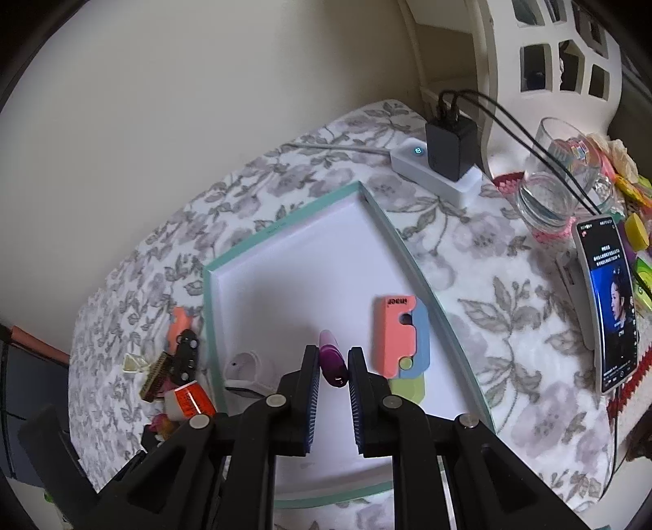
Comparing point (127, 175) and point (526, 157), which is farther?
point (127, 175)

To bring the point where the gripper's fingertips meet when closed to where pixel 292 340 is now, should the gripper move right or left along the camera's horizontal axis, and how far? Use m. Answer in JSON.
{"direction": "left", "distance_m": 0.040}

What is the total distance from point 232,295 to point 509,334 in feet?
1.032

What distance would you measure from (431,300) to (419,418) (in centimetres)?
15.0

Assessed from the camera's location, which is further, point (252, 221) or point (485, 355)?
point (252, 221)

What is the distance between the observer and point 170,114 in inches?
12.62

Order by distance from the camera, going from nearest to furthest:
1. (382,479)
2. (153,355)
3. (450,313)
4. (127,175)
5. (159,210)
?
(382,479) → (450,313) → (153,355) → (127,175) → (159,210)

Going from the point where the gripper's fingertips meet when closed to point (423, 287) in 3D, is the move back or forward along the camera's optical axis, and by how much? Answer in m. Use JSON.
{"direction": "forward", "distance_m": 0.086}

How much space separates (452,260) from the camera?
0.751 feet

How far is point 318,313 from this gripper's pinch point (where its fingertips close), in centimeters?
12.6

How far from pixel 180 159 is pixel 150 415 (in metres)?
0.484

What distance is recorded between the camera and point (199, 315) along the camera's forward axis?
31.9cm

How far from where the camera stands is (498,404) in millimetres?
161

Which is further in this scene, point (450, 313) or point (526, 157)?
point (526, 157)

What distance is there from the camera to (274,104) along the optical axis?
37.6 centimetres

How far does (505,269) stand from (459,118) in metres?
0.156

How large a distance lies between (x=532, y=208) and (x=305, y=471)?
0.376m

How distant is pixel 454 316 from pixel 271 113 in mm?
462

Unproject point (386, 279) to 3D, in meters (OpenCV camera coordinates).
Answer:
(0.055, -0.008, 0.244)

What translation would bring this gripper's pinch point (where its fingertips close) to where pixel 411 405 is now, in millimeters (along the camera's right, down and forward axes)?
(26, 3, -55)

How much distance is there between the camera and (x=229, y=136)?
1.318ft

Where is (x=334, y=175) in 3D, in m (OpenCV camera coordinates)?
(0.005, -0.159, 0.335)

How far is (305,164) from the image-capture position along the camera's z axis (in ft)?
1.223

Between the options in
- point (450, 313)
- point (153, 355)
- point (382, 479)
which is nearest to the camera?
point (382, 479)

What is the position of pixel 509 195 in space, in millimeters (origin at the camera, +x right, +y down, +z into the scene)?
(222, -114, 237)

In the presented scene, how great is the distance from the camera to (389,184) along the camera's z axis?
296 mm

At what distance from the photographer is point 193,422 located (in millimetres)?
63
